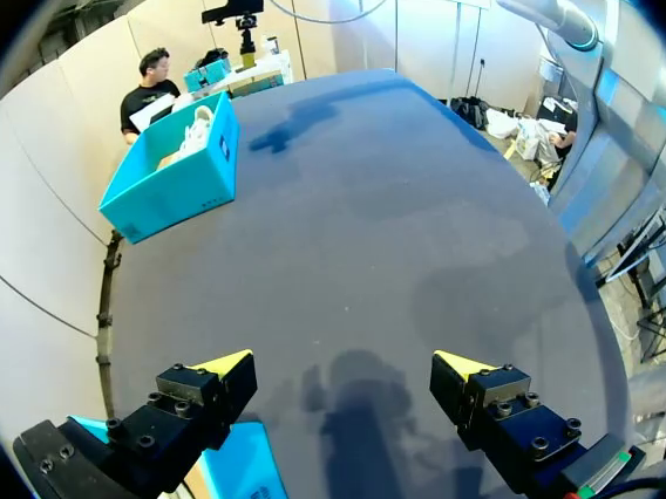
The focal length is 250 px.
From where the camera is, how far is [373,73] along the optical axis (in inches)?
33.43

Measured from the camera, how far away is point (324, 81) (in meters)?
0.826

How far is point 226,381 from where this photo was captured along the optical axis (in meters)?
0.080

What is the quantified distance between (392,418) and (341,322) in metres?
0.146

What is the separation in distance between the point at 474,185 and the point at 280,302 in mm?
428

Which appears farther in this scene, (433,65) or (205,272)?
(433,65)

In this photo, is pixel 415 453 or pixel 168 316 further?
pixel 168 316

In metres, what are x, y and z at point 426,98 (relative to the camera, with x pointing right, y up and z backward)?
(0.301, 0.505, -0.672)

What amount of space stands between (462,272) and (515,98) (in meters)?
2.936

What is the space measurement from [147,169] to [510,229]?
927 millimetres

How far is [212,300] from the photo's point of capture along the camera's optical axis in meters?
0.362

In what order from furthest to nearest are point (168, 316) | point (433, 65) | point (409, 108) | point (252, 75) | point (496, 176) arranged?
point (433, 65)
point (252, 75)
point (409, 108)
point (496, 176)
point (168, 316)

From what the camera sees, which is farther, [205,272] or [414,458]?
[205,272]

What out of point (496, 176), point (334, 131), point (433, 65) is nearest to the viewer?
point (496, 176)

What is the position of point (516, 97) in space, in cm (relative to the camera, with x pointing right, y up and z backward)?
(201.2, 175.0, -180.8)

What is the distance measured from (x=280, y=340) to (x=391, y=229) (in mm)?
242

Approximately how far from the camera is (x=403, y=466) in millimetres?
206

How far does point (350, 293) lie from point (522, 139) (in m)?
2.302

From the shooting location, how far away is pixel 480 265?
0.342m

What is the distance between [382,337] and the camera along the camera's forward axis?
0.305 metres

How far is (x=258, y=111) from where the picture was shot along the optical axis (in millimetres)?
721

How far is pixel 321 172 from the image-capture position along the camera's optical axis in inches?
19.34

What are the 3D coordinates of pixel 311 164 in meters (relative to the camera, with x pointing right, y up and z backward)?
(-0.048, 0.183, -0.512)
